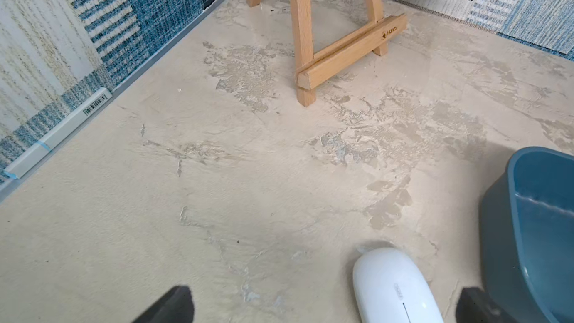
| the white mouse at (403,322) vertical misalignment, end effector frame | down 11cm |
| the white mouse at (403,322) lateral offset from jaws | right 5cm |
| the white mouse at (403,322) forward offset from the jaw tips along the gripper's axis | 6cm |
